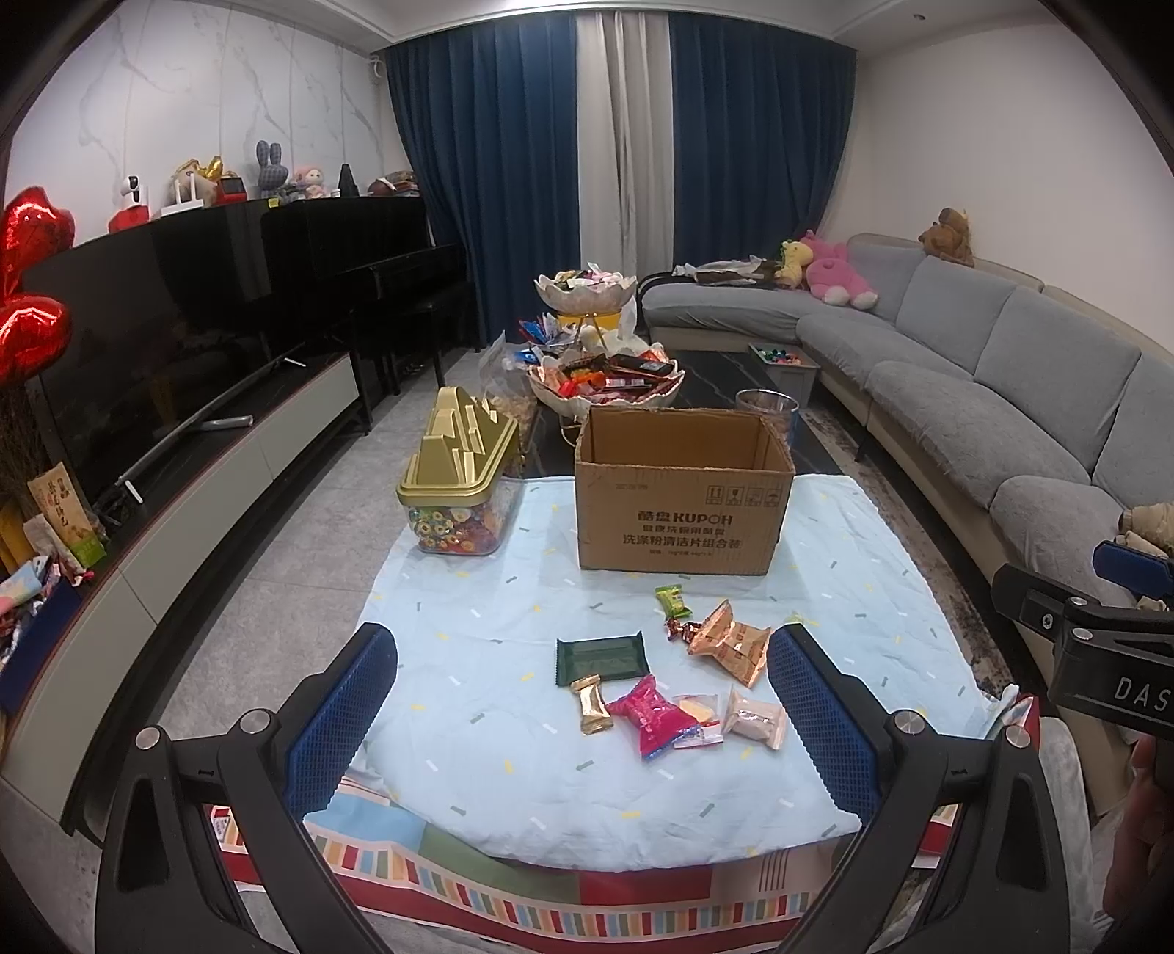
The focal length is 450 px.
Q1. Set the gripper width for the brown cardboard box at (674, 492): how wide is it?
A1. approx. 22.6 cm

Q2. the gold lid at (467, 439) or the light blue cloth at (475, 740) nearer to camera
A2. the light blue cloth

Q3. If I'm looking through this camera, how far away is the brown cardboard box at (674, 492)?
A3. approx. 45.7 cm

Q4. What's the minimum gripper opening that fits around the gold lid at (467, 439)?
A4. approx. 10.2 cm

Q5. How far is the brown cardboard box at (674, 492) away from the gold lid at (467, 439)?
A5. approx. 26.2 cm

